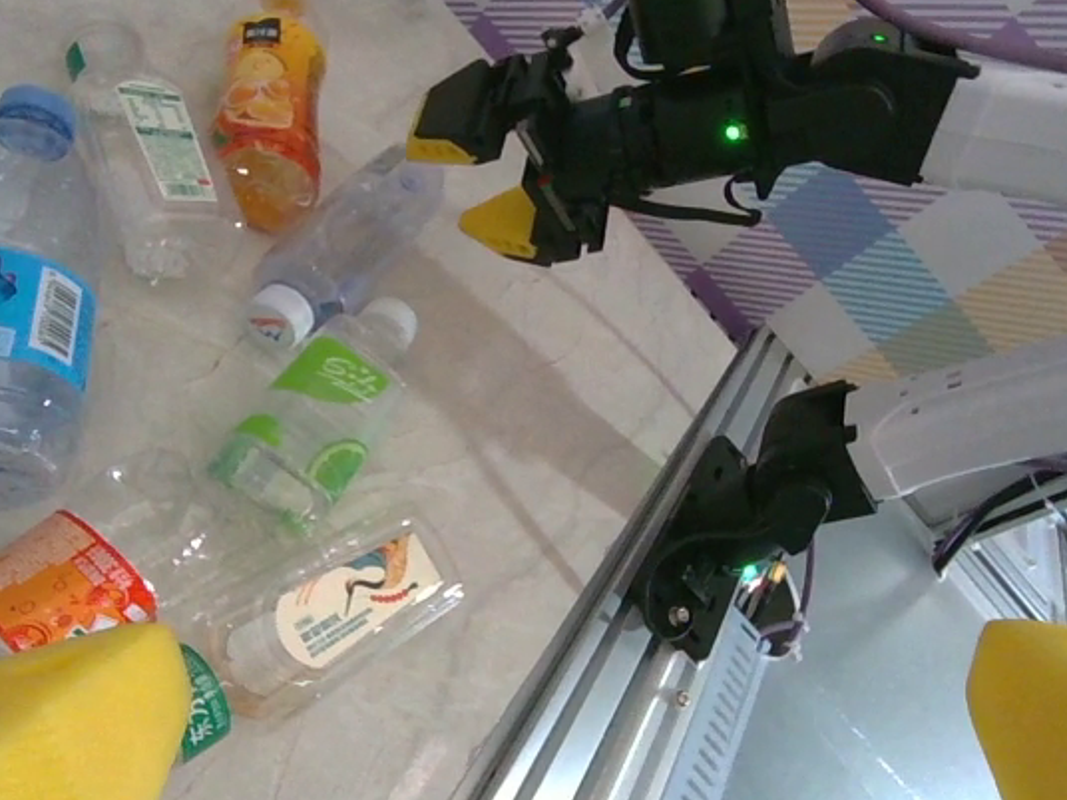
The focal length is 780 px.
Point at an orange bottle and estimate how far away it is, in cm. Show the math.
Location: (265, 126)
Edge pixels: (223, 97), (315, 101)
Size in pixels = √((315 − 223)² + (101 − 97)²) = 92 px
True size ≈ 5.0 cm
Depth = focal length × true size ÷ size in pixels = 780 × 5.0 ÷ 92 = 42.4 cm
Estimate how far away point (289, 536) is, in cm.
37.4
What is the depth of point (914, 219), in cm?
72.4
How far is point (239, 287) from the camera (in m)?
0.434
